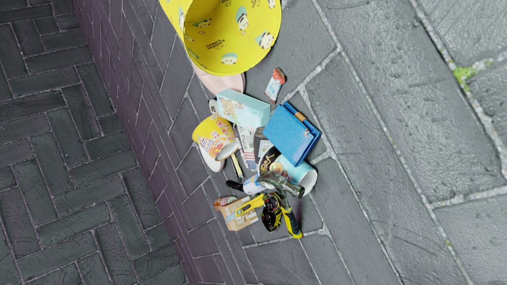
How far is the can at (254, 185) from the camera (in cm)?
112.8
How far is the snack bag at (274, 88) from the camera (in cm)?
89.8
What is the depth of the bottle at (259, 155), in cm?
99.6
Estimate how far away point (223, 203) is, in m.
1.397
